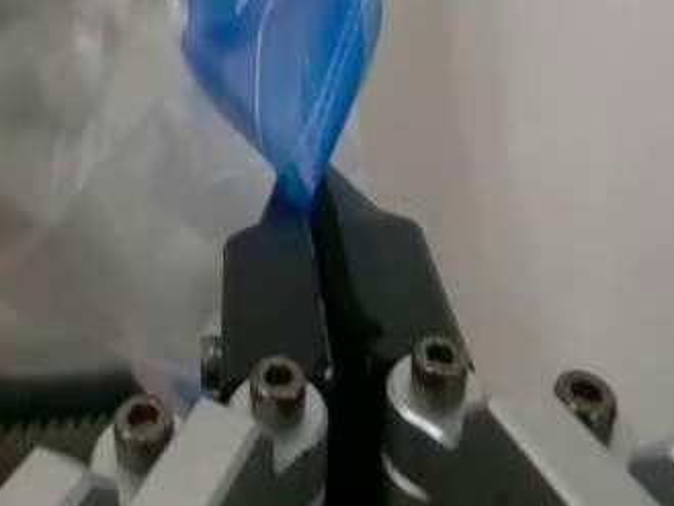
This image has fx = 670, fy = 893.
Prompt: Depth estimate for the surface at [402, 19], please. (in centimetres) Round it.
Response: approximately 37 cm

Prompt: Estimate the true distance between the surface at [490, 15] and the surface at [402, 19]. (in centimetres) Round it.
Response: approximately 5 cm

Prompt: Find the distance between the surface at [539, 291] and the camera. (in centimetres) Round it.
Response: approximately 40 cm

Prompt: What depth would a depth sensor at the camera report for the surface at [568, 234], in centimetres? Round it.
Response: approximately 39 cm

Prompt: Is the surface at [629, 257] out past 20 cm from the camera?
Response: yep

Prompt: Work out how far the surface at [607, 154] is from the surface at [629, 257]. (in centimetres) Round it.
Response: approximately 4 cm

